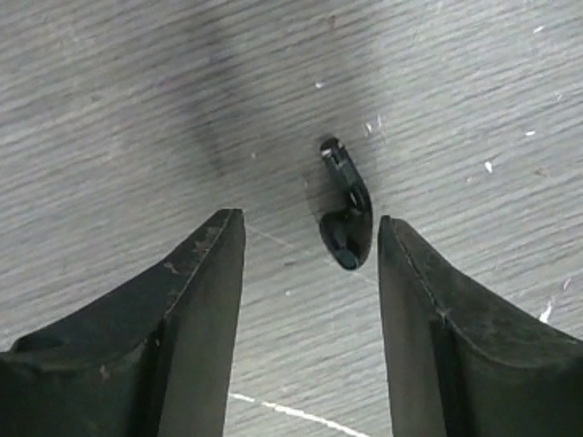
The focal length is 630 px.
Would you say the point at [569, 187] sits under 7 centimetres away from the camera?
no
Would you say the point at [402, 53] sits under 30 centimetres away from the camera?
yes
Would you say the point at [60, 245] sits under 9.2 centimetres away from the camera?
no
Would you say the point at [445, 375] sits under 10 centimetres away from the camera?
yes
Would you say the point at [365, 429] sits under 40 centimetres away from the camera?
yes
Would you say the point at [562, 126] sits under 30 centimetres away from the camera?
yes
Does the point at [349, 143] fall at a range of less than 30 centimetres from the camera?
yes
